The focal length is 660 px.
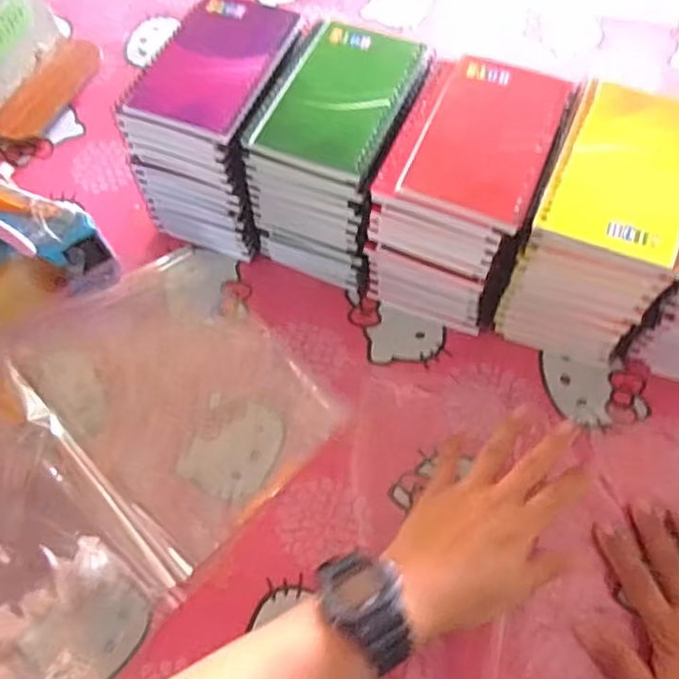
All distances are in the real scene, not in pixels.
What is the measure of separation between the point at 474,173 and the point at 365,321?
0.527 ft

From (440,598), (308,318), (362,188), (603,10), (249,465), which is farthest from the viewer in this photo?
(603,10)

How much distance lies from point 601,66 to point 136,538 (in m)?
0.607

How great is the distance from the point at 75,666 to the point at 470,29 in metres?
0.670

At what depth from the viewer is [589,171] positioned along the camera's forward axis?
16.26 inches

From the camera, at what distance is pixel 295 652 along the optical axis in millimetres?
335

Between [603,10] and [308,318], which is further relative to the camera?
[603,10]

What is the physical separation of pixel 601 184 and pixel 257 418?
29.0 cm

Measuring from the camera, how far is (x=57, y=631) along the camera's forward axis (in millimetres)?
442

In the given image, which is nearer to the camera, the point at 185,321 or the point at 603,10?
the point at 185,321

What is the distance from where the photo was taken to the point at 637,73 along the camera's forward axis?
64.9 centimetres

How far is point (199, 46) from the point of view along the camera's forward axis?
49.2 centimetres

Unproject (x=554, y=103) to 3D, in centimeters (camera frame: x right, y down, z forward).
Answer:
(14.6, -16.0, 44.6)

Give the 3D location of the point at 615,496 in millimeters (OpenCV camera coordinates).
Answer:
(195, 111, 465)

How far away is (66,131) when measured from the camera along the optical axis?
2.098ft

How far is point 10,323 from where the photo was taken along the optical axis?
1.715 feet

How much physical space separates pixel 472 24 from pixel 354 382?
0.422 metres

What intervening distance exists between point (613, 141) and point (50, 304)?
0.436 meters

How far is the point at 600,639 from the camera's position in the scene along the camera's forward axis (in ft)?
1.381

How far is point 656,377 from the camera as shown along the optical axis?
506 millimetres

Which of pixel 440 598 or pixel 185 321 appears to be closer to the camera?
pixel 440 598

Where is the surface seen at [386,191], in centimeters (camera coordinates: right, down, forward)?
(3.0, -9.6, 42.6)

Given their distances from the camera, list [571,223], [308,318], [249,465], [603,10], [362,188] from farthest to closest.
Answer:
1. [603,10]
2. [308,318]
3. [249,465]
4. [362,188]
5. [571,223]
